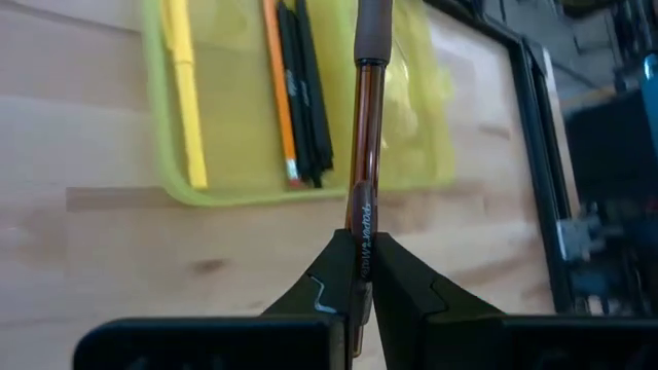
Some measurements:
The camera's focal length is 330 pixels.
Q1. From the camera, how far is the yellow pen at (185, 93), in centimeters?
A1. 19.3 centimeters.

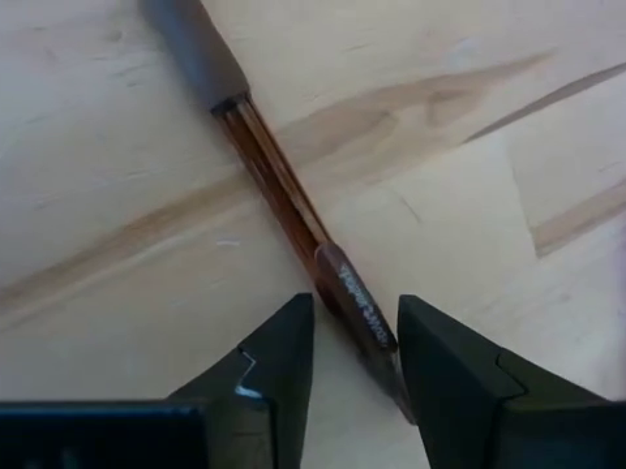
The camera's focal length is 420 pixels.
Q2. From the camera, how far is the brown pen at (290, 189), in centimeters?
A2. 10.3 centimeters.

